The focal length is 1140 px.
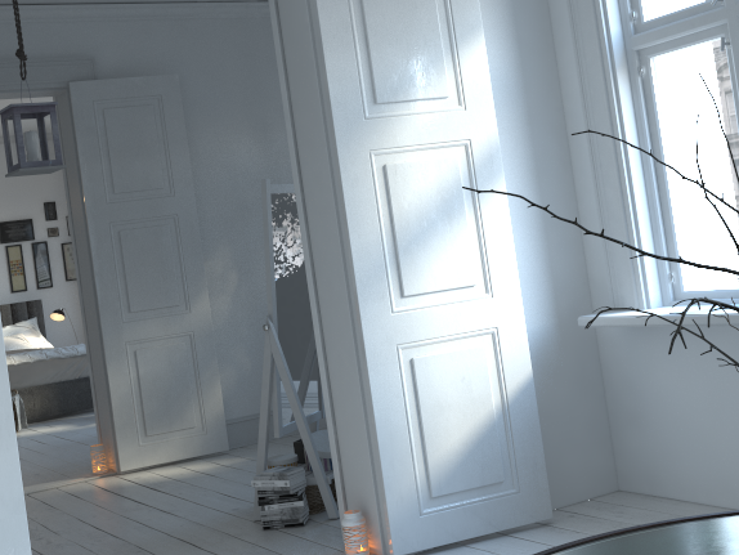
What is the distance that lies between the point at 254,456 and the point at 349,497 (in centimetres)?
248

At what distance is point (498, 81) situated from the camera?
4.59 meters

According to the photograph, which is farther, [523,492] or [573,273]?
[573,273]

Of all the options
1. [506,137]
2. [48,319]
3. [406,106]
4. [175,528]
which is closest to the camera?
[406,106]

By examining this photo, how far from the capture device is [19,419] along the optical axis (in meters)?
9.46

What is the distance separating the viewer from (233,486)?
5.98 metres

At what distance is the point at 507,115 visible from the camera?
4.61 meters

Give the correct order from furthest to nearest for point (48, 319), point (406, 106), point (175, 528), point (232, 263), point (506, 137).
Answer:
point (48, 319) → point (232, 263) → point (175, 528) → point (506, 137) → point (406, 106)

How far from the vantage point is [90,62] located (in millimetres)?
6788

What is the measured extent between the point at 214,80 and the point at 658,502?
13.3 feet

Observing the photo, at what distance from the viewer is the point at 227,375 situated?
23.6 ft

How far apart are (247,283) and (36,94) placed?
1.76 metres

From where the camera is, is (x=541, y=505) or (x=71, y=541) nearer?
(x=541, y=505)

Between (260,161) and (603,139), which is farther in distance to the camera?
(260,161)

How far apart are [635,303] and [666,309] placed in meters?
0.17

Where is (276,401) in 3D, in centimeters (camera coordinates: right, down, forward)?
(-41, 54, 505)

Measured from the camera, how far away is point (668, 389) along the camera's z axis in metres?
4.49

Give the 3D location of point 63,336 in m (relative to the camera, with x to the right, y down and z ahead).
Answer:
(-3.31, 0.64, 12.28)

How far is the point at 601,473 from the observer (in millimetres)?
4767

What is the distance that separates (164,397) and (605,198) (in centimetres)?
333

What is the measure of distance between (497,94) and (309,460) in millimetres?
1752

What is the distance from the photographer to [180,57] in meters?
7.13

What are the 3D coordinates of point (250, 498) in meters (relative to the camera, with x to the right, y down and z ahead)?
(-0.58, 1.08, 5.61)
